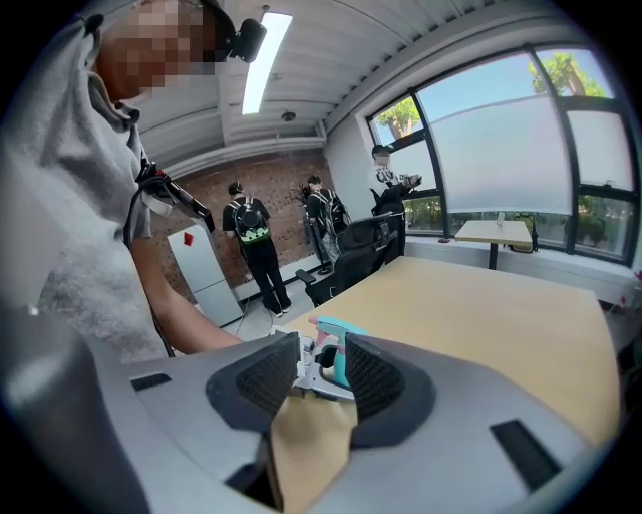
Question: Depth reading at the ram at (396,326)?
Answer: I can't spot any ram.

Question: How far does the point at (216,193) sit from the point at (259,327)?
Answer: around 225 centimetres

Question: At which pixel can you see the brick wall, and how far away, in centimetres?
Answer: (282,184), 264 centimetres

